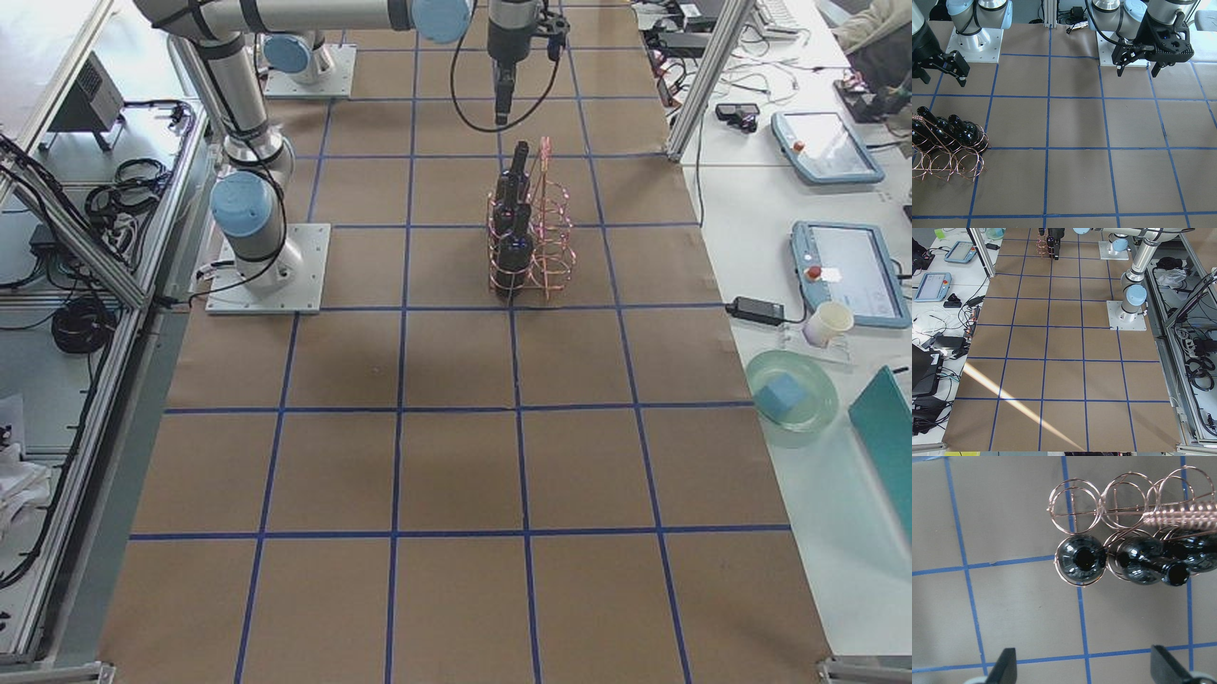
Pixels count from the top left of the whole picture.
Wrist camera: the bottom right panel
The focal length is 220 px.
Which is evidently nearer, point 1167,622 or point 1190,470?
point 1190,470

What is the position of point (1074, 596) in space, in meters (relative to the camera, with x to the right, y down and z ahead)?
(0.015, 0.062, 0.492)

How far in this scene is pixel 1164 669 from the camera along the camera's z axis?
0.410ft

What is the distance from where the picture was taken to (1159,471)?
17.55 inches

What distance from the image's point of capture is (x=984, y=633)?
20.13 inches

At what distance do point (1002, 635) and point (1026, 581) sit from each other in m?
0.143

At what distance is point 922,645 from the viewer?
52.1cm

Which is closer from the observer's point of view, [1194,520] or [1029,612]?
[1194,520]

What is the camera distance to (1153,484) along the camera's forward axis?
42.5 centimetres

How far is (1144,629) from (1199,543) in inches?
10.49

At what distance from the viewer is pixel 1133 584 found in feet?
1.587

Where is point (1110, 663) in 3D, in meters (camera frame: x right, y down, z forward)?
(0.101, 0.222, 0.514)

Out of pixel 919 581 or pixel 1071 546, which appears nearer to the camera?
pixel 1071 546

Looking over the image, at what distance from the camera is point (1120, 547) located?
13.74 inches

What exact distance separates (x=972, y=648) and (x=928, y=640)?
0.356ft

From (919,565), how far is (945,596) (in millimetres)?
88

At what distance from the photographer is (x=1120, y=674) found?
1.699 ft
